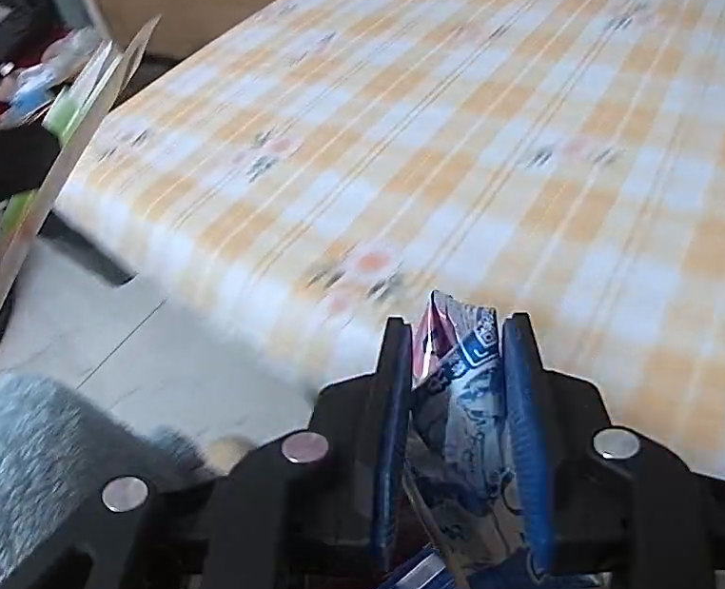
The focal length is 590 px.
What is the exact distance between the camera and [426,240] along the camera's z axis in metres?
0.36

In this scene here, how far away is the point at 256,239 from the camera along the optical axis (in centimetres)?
41.0

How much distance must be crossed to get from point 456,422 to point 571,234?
252 millimetres

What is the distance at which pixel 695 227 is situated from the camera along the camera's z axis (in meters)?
0.31

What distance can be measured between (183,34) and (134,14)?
0.861ft

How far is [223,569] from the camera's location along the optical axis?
0.06 metres

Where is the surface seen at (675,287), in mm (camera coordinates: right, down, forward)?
(169, 1, 289)

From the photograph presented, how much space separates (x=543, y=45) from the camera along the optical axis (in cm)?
49.0

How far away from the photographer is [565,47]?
18.92 inches

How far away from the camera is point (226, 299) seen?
396 mm

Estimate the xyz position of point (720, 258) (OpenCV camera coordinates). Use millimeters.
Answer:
(203, -15, 290)

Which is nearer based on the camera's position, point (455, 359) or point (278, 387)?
point (455, 359)

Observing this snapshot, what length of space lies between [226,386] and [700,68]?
0.84 meters

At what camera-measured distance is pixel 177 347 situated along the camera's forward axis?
105.8 cm

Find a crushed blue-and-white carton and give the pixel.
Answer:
(470, 438)

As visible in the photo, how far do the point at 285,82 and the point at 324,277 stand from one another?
283 mm

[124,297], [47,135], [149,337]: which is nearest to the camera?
[47,135]

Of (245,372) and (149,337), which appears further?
(149,337)
